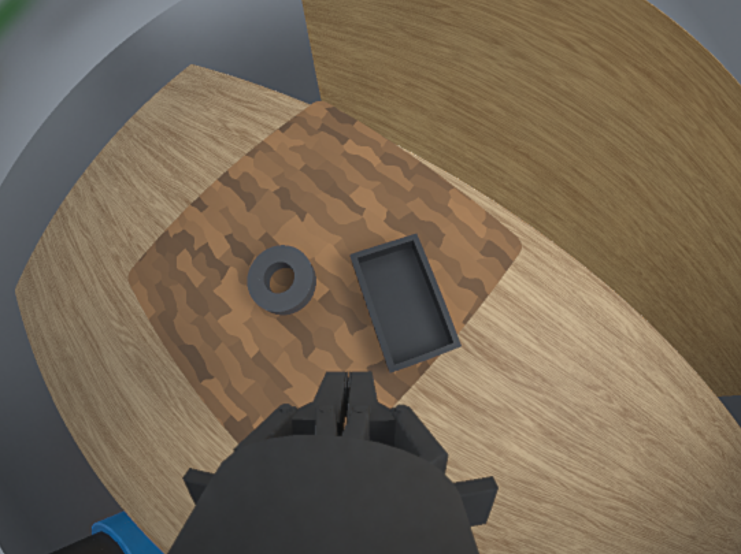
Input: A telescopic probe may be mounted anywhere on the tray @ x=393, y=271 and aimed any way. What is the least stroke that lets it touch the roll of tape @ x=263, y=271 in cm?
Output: 4
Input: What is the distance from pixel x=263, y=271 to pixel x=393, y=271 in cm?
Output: 13
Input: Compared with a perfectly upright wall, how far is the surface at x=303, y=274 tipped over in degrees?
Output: 90
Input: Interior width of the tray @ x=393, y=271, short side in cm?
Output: 6
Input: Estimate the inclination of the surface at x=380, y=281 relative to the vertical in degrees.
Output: 90
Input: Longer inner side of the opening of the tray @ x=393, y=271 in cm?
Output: 10
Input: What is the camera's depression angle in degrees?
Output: 73
